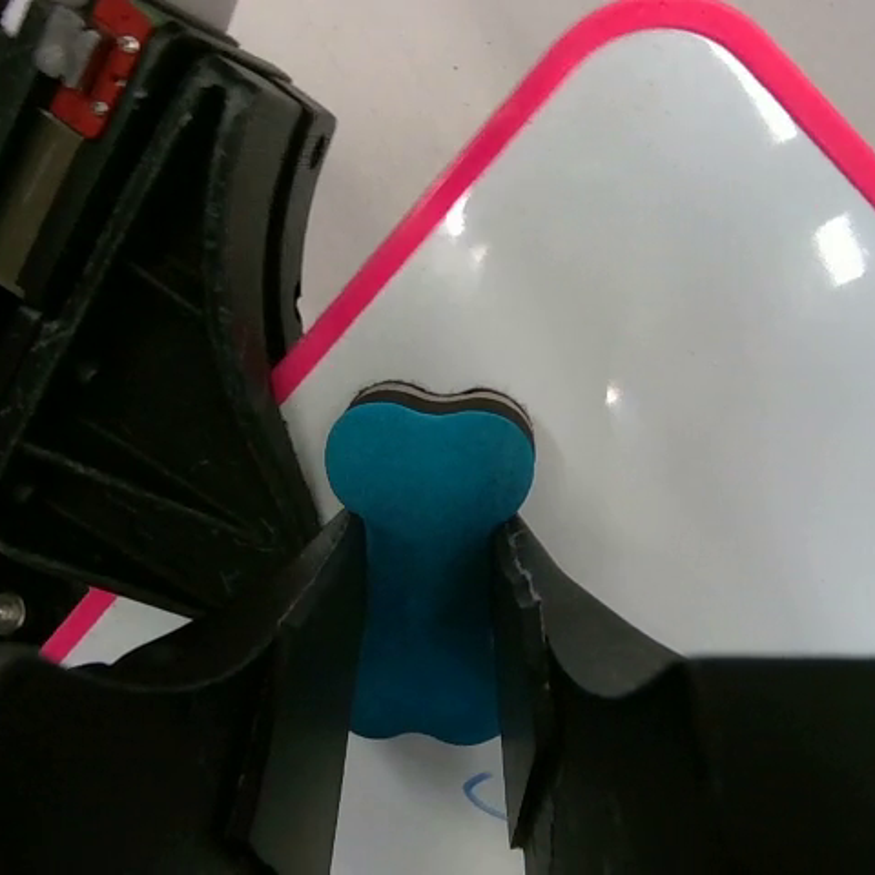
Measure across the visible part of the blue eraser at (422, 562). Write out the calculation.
Real size ≈ 6.8 cm
Opposite edges: (411, 732), (434, 394)
Apparent size = √((434 - 411)² + (732 - 394)²) = 339 px
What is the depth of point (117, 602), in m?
0.175
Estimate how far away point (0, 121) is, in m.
0.098
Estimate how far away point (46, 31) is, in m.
0.095
